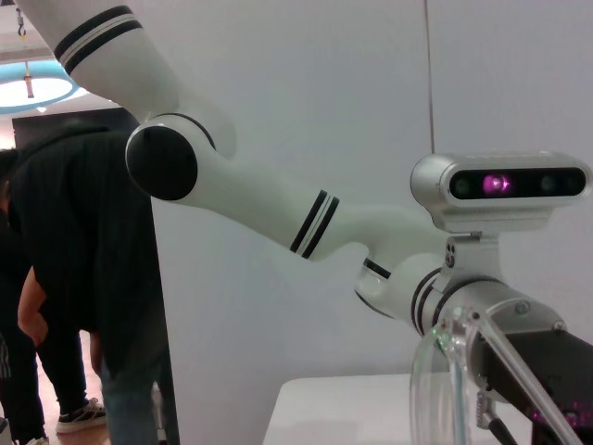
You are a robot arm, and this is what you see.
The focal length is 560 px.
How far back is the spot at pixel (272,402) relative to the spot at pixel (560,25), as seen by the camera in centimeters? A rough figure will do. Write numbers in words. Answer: ten centimetres
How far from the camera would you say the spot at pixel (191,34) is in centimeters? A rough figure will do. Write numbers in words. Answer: seventy centimetres
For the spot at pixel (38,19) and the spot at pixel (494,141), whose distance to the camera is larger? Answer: the spot at pixel (494,141)
